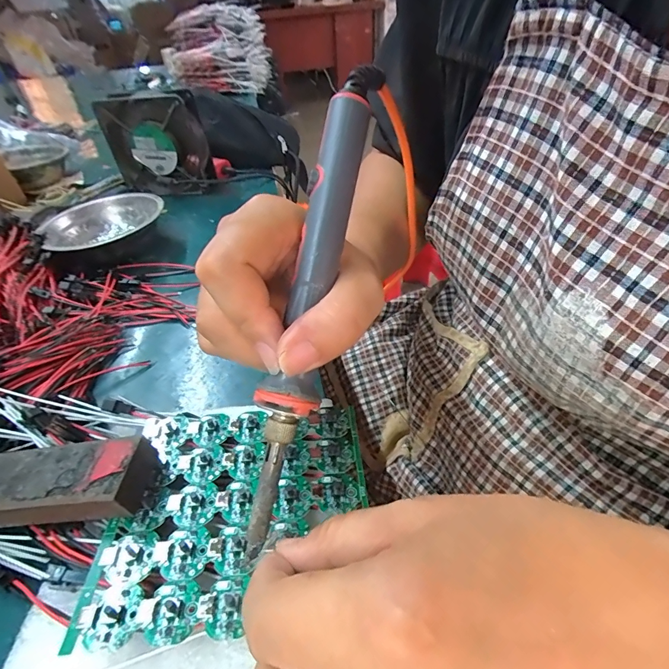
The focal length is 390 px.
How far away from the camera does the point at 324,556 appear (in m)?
0.140

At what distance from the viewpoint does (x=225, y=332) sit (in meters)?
0.160

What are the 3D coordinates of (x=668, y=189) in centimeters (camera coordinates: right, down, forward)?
(11.4, -4.9, 13.3)

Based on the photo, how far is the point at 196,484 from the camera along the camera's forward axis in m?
0.194

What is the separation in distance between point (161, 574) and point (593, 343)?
7.89 inches

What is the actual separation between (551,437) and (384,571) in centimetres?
17.2

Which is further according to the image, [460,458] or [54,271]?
[54,271]

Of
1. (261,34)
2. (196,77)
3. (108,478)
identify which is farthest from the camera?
(261,34)

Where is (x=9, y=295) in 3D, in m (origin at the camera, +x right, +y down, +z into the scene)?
(-0.268, -0.032, 0.323)

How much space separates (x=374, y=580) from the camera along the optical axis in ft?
0.317

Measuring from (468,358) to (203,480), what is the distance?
0.623 ft

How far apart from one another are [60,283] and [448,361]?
1.133ft

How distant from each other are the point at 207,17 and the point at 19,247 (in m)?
0.975

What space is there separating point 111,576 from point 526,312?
220 millimetres

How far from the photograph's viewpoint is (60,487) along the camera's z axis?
177 mm

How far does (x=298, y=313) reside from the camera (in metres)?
0.160

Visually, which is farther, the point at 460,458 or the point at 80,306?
the point at 80,306

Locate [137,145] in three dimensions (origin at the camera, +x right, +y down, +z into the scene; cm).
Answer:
(-25.3, -24.2, 50.1)

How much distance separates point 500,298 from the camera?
0.212m

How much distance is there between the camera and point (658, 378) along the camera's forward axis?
14.1 centimetres

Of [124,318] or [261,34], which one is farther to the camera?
[261,34]

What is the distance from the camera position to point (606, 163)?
0.494 ft

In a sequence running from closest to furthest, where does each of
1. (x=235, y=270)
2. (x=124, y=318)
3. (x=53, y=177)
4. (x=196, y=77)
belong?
(x=235, y=270)
(x=124, y=318)
(x=53, y=177)
(x=196, y=77)
